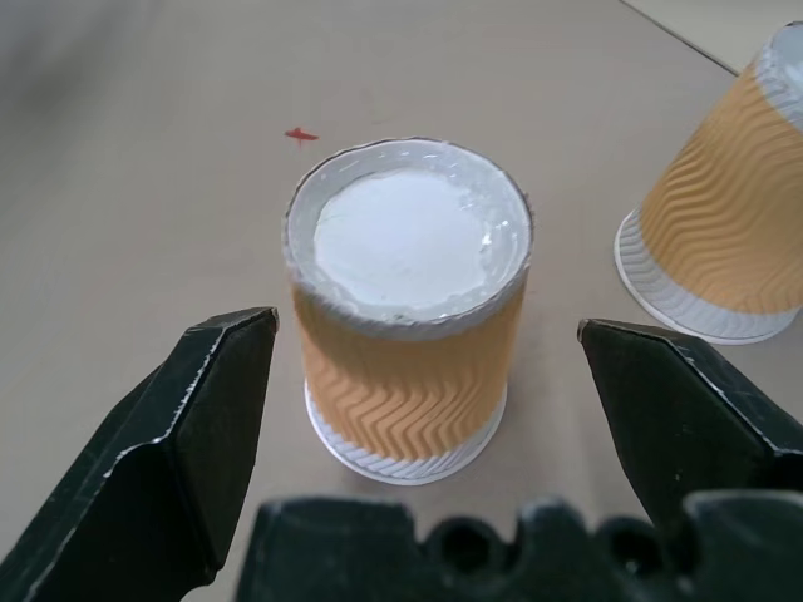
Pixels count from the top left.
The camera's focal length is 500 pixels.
The cup at 409,312: how wide? Use inches. -> 2.2in wide.
What distance is the cup at 409,312 from the camera at? Use inches. -> Roughly 4.0in.
